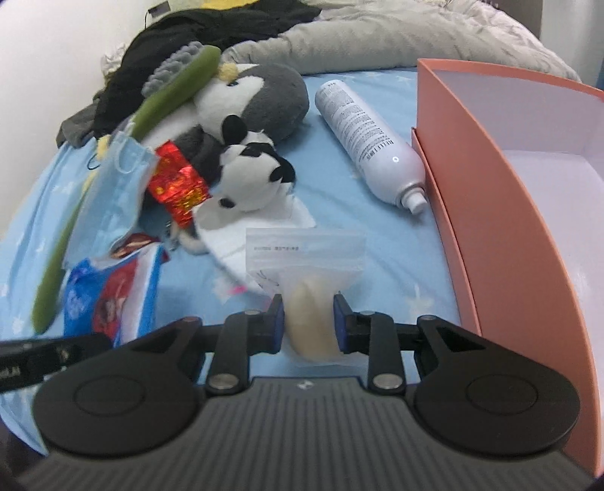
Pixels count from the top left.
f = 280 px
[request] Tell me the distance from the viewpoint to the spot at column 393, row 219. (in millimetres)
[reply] 256 millimetres
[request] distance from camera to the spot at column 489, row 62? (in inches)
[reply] 16.1 inches
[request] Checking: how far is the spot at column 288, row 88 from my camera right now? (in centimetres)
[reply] 30.7 centimetres
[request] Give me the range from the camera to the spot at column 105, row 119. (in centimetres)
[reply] 46.2 centimetres
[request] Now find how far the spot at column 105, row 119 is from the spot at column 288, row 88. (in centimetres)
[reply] 45.6 centimetres
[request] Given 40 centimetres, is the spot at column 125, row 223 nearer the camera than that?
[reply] yes
